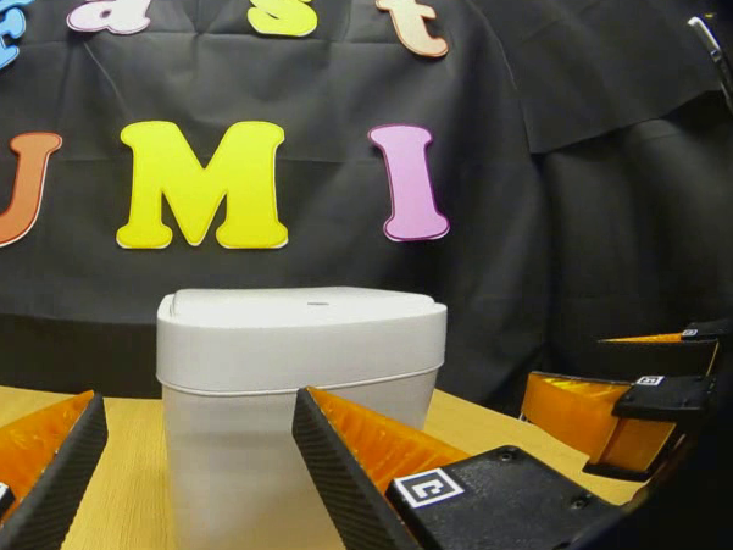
1. From the camera, how far is pixel (144, 218), in cm? Roughly is fine.
59
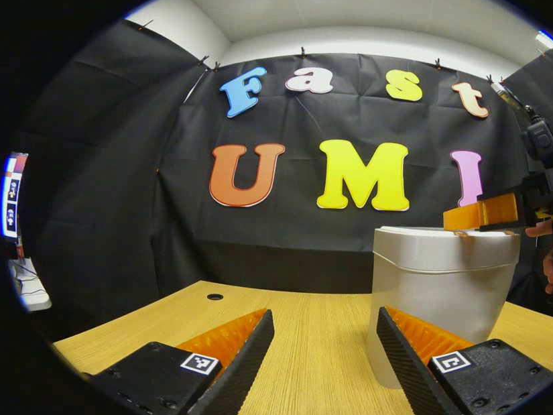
2. From the camera, how far is pixel (293, 246), in cm? Roughly is fine.
69
